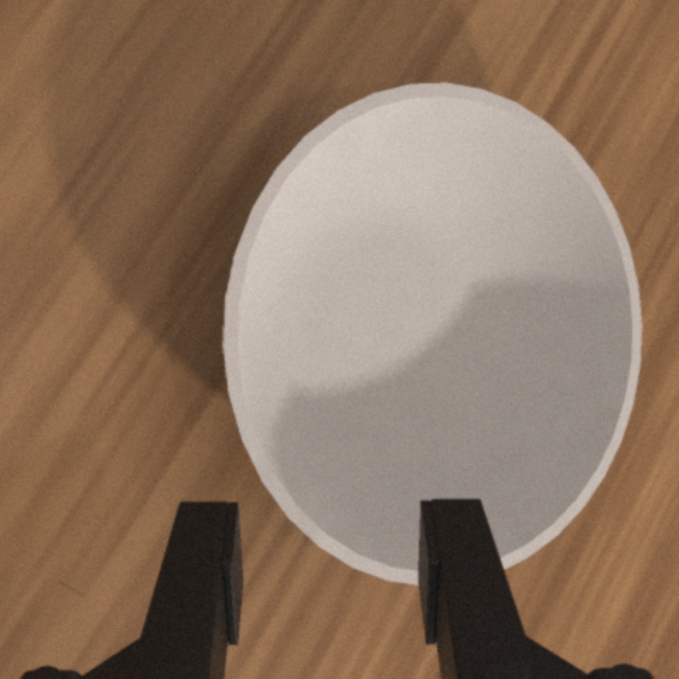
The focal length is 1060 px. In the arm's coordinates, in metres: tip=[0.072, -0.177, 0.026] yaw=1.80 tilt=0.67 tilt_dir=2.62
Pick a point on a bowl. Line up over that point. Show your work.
Bowl: pixel (432, 326)
Where the gripper would land if lowered straight down: (167, 478)
Gap right in the image ≈ 0.069 m
Gap up in the image ≈ 0.032 m
Image right, in the arm's axes = (cos(yaw), sin(yaw)) = (cos(1.80), sin(1.80)) = (-0.227, 0.974)
Image up, in the arm's axes = (-sin(yaw), cos(yaw)) = (-0.974, -0.227)
Move = gap right · image right + gap up · image up = 0.069 · (-0.227, 0.974) + 0.032 · (-0.974, -0.227) = (-0.047, 0.060) m
Target = tip + move = (0.072, -0.177) + (-0.047, 0.060) = (0.025, -0.117) m
Distance to move = √((-0.047)² + 0.060²) = 0.076 m
Lined up before moving (within 0.02 m)? 0.076 ≥ 0.02, so no
